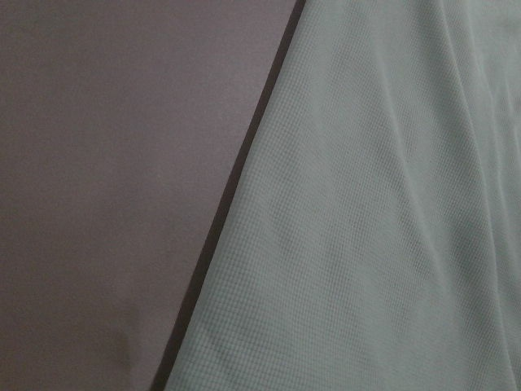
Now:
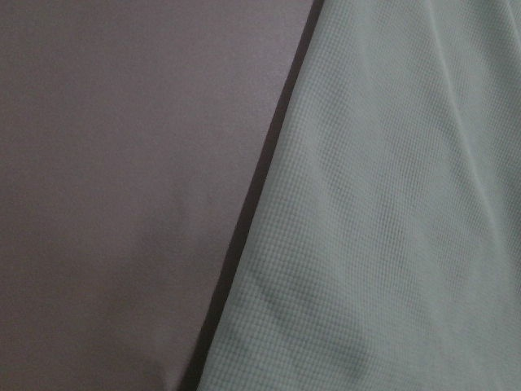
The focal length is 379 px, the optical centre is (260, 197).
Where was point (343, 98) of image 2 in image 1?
[295, 157]
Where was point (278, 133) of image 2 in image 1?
[233, 191]
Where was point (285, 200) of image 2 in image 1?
[236, 255]
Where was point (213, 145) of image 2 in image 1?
[171, 205]
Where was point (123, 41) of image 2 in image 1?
[88, 113]
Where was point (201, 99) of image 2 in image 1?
[161, 163]
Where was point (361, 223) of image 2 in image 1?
[310, 272]
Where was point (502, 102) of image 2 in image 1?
[450, 153]
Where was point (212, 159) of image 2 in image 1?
[169, 218]
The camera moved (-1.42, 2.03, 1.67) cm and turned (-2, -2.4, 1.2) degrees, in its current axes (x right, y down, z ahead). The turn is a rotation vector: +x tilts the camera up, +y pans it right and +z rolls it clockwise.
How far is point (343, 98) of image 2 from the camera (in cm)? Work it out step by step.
In image 1: (295, 157)
Lens distortion: small
With the camera's turn undone = (295, 157) rotated by (2, 2.4, -1.2) degrees = (310, 142)
Disparity in y = 142 - 98 = 44 px
Pixels from centre = 142 - 197 = -55 px
Depth = (focal length * move down - pixels from centre * move ahead) / disparity = (379 * 2.03 - (-55) * 1.67) / 44 = (769.37 - (-91.85)) / 44 = 861.22 / 44 = 19.6 cm
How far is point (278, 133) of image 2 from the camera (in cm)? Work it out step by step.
In image 1: (233, 191)
Lens distortion: small
With the camera's turn undone = (233, 191) rotated by (2, 2.4, -1.2) degrees = (249, 178)
Disparity in y = 178 - 133 = 45 px
Pixels from centre = 178 - 197 = -19 px
Depth = (focal length * move down - pixels from centre * move ahead) / disparity = (379 * 2.03 - (-19) * 1.67) / 45 = (769.37 - (-31.73)) / 45 = 801.1 / 45 = 17.8 cm
